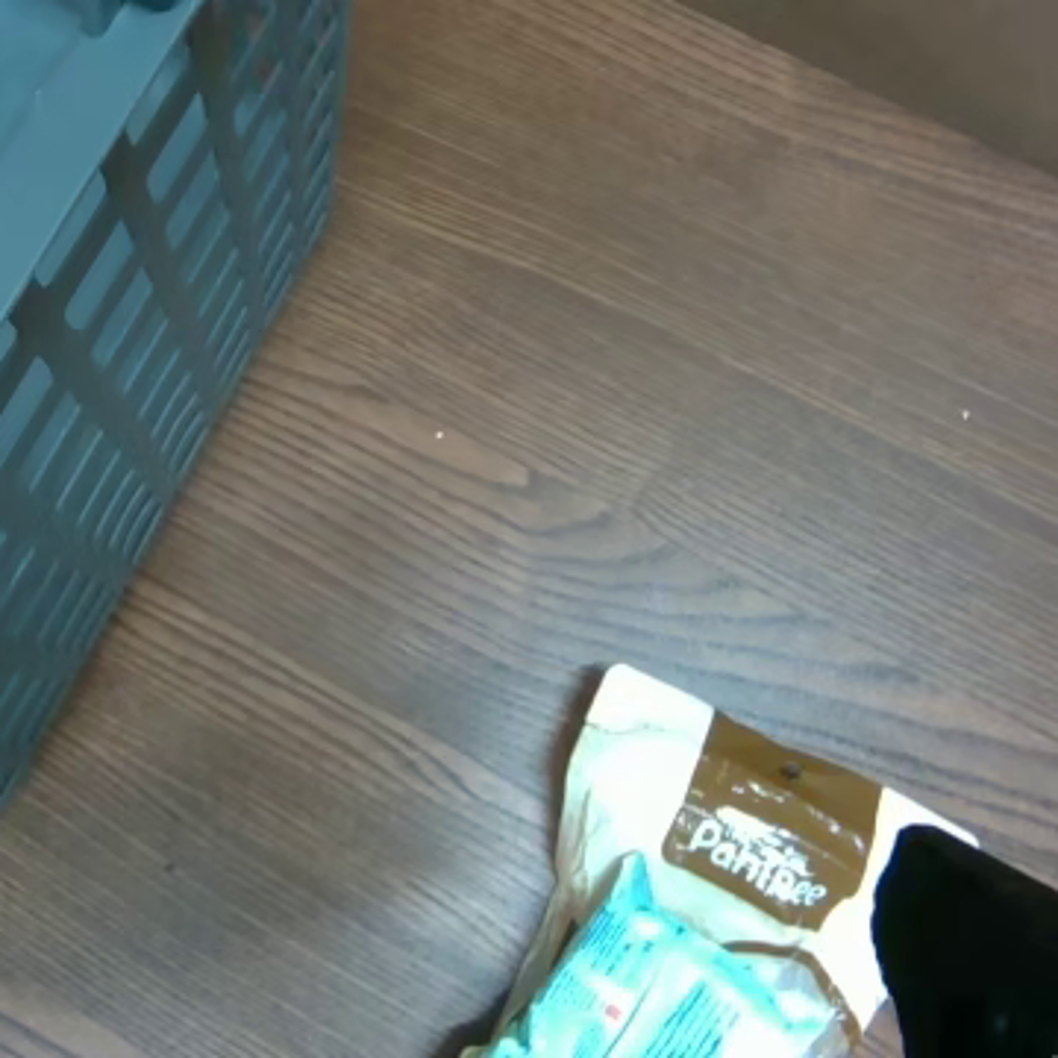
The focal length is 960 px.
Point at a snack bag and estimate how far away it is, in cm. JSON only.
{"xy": [730, 836], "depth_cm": 35.1}
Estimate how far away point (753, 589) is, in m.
0.41
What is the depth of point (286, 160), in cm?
29.6
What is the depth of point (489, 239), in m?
0.45
